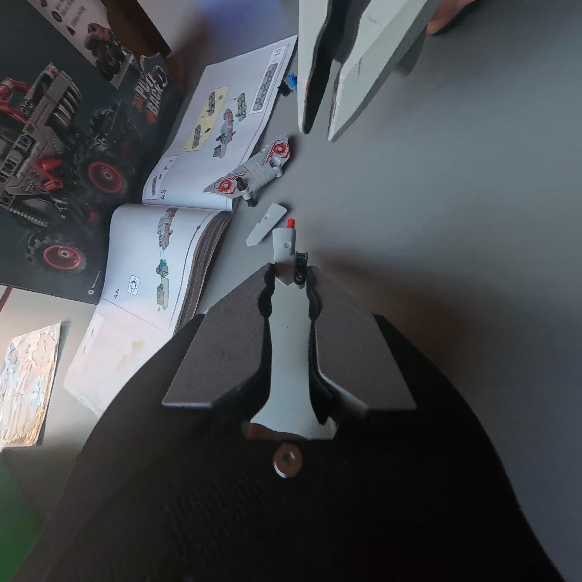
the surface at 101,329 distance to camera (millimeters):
231
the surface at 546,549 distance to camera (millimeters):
92
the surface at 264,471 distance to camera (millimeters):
48
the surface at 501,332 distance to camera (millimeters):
115
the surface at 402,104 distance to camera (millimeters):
172
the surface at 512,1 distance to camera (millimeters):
160
